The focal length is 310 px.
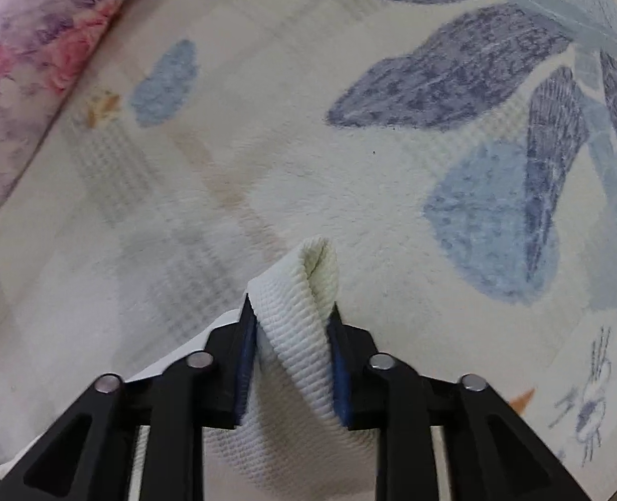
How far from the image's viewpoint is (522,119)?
14.6 centimetres

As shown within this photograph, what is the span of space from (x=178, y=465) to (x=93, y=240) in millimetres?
193

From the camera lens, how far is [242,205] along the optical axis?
0.169 meters

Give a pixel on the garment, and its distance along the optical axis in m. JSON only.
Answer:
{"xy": [302, 301], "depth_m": 0.102}

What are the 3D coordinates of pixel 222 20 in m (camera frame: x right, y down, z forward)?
(-0.061, -0.170, 0.174)

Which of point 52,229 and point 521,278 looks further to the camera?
point 52,229

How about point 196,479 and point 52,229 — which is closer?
point 196,479

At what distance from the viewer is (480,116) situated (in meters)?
0.153

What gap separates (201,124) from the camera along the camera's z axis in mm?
175

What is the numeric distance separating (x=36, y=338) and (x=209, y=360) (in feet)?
0.810

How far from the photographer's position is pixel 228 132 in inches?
6.78

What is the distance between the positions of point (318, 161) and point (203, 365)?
125 millimetres

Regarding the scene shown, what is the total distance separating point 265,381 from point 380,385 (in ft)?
0.151

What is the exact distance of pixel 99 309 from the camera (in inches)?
7.01

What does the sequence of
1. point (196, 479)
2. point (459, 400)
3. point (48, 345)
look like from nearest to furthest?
1. point (196, 479)
2. point (459, 400)
3. point (48, 345)

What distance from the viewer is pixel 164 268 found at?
173 mm

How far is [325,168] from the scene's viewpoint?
0.536 feet

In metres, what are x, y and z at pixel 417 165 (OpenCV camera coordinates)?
(0.061, -0.046, 0.157)

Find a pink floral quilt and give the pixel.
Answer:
[13,42]
